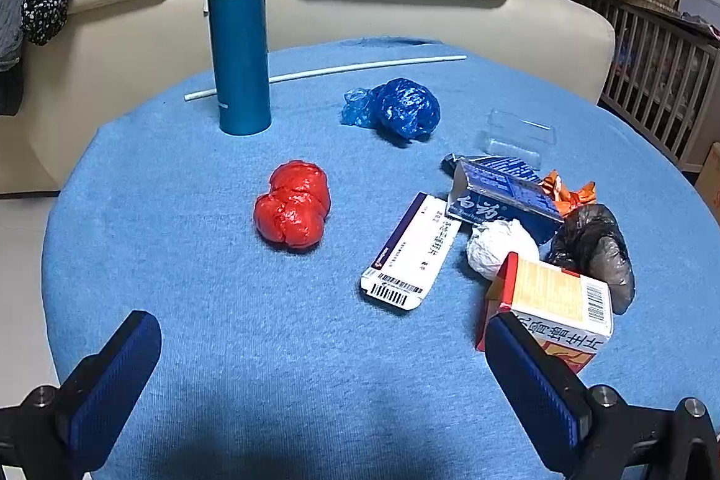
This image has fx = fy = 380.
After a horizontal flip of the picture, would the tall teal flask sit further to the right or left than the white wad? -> right
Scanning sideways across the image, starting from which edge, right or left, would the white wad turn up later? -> left
